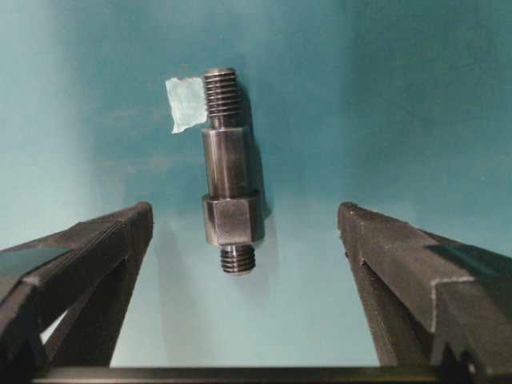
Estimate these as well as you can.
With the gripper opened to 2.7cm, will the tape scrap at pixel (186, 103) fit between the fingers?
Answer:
Yes
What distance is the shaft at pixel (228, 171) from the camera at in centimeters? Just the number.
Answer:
17
